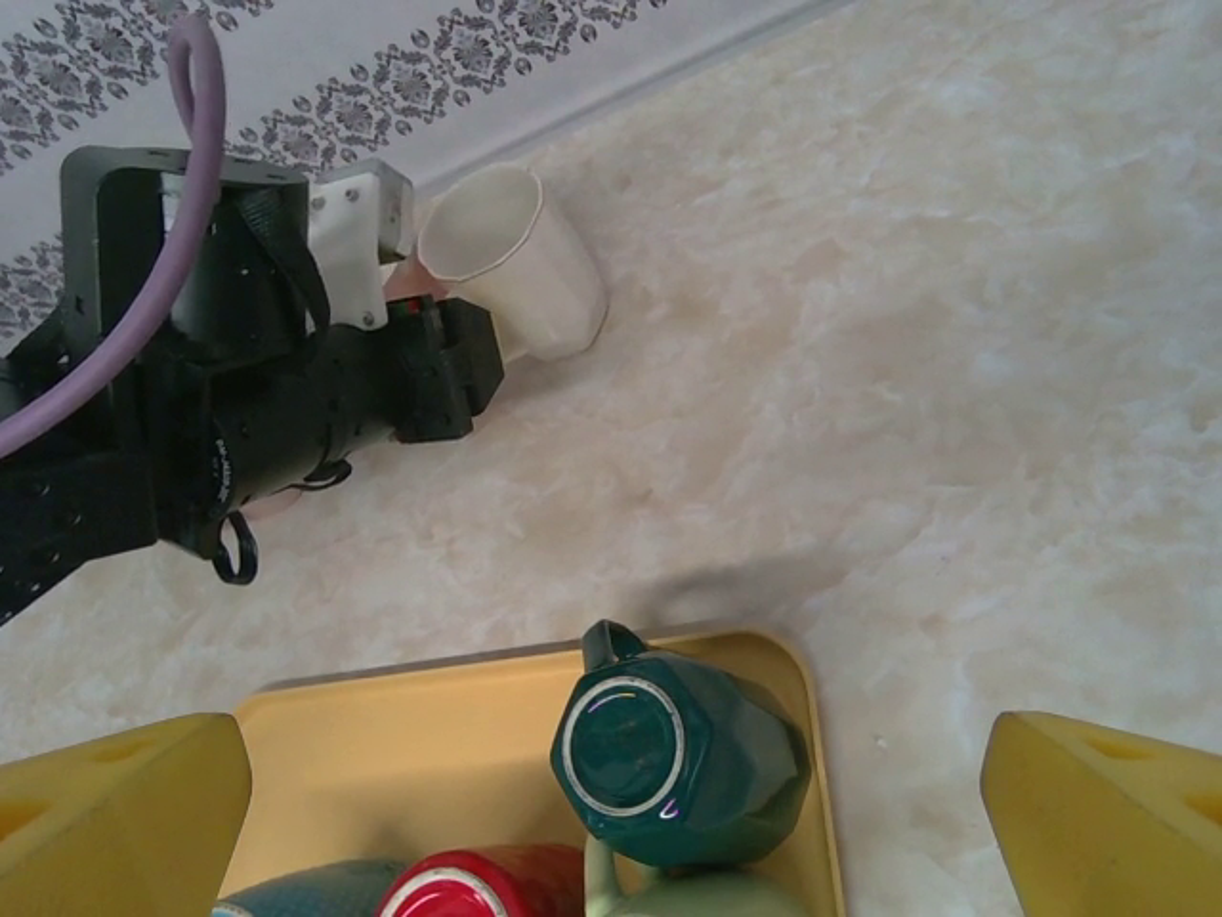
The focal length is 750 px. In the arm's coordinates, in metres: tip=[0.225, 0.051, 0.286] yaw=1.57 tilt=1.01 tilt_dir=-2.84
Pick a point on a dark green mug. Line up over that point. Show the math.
Dark green mug: pixel (669, 755)
Where the gripper would land: (892, 833)
Error right in the image ≈ -0.055 m
Error up in the image ≈ 0.022 m
Image right, in the arm's axes = (cos(yaw), sin(yaw)) = (cos(1.57), sin(1.57)) = (0.001, 1.000)
Image up, in the arm's axes = (-sin(yaw), cos(yaw)) = (-1.000, 0.001)
Move = error right × image right + error up × image up = -0.055 × (0.001, 1.000) + 0.022 × (-1.000, 0.001) = (-0.022, -0.055) m
Target = tip + move = (0.225, 0.051) + (-0.022, -0.055) = (0.203, -0.004) m
Distance to move = √((-0.022)² + (-0.055)²) = 0.059 m
Lined up before moving (within 0.02 m)? 0.059 ≥ 0.02, so no
